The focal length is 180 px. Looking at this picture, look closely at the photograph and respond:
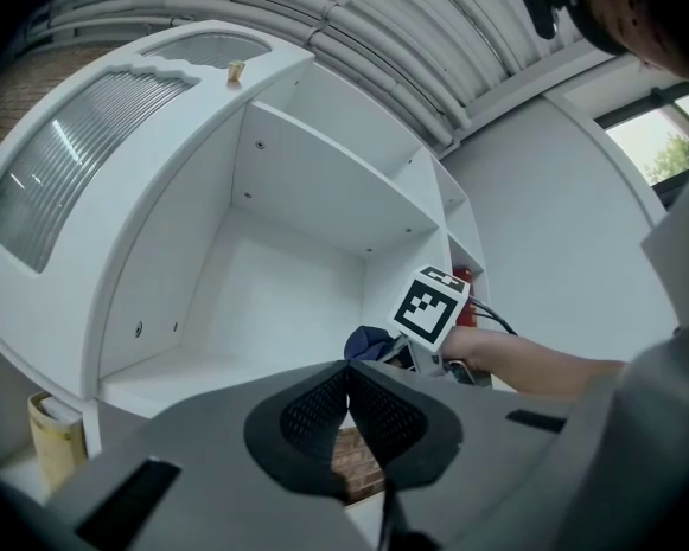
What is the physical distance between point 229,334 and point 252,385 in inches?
11.38

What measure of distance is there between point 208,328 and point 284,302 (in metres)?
0.158

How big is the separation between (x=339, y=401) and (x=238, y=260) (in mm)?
338

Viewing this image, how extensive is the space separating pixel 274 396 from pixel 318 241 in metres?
0.407

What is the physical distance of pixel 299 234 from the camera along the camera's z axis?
42.1 cm

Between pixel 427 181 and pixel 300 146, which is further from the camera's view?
pixel 427 181

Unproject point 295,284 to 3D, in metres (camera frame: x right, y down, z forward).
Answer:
(-0.109, 0.021, 0.394)

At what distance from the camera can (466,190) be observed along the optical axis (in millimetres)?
944

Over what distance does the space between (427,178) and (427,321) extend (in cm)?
40.2

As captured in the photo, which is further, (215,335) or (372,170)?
(215,335)

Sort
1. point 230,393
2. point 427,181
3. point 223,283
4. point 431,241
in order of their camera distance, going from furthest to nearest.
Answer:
point 427,181, point 431,241, point 223,283, point 230,393

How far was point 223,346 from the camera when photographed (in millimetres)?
287

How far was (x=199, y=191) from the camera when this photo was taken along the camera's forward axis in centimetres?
16.6

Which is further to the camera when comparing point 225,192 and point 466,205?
point 466,205

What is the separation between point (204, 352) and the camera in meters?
0.265

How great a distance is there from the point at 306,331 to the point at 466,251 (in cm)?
43.6

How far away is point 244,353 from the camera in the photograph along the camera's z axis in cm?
30.6

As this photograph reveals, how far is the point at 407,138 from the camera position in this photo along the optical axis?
0.431m

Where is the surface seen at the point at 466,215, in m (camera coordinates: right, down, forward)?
(0.456, -0.227, 0.573)

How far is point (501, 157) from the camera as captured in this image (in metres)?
0.760

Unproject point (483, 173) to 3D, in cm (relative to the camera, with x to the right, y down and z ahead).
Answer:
(86.6, -64.1, 85.8)

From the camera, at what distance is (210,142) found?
0.435 feet

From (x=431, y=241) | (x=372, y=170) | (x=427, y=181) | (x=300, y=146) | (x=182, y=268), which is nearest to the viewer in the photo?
(x=182, y=268)
